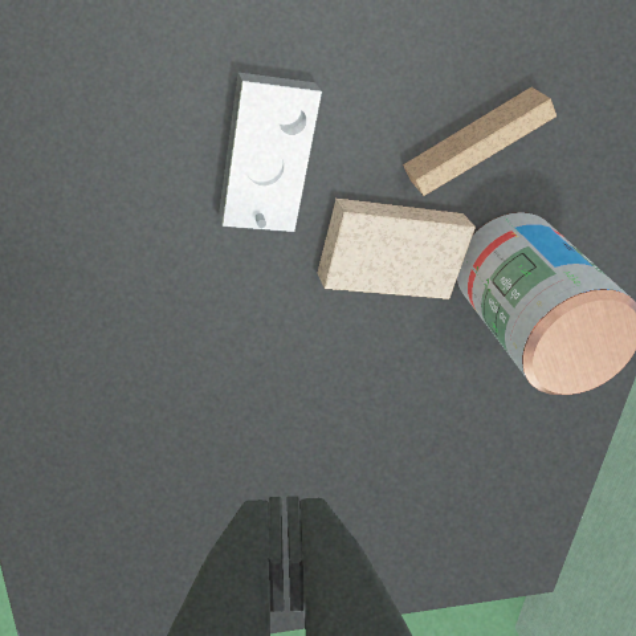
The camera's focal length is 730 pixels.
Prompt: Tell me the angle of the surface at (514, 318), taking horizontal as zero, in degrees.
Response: 90

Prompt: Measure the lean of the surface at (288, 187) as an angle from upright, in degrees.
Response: 90

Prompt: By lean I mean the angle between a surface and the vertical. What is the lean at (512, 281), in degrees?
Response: 0

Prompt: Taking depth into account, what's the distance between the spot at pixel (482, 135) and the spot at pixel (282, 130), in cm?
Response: 12

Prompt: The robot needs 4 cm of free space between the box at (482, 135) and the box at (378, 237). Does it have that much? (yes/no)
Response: no

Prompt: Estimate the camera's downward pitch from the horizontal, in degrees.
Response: 54

